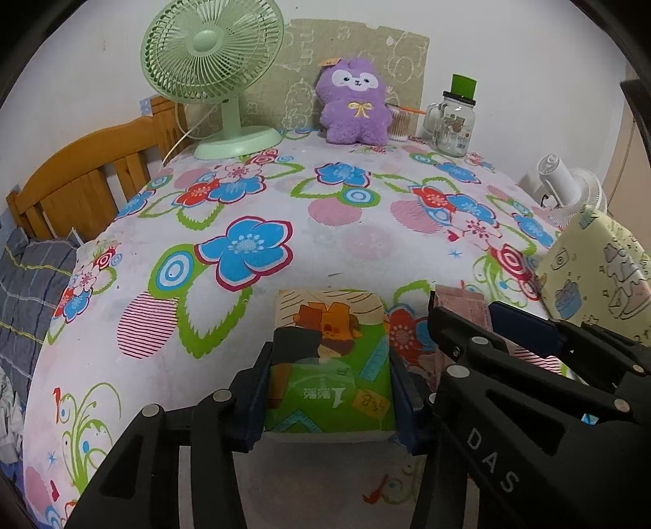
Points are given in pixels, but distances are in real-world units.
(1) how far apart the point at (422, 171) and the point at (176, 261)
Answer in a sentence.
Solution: The real-world distance between the point at (422, 171) and the point at (176, 261) is approximately 359 millimeters.
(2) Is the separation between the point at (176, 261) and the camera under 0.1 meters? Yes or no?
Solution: No.
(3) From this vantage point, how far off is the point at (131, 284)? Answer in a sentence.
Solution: Looking through the camera, the point at (131, 284) is about 168 millimeters away.
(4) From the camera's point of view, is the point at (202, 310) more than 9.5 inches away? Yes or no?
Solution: No.
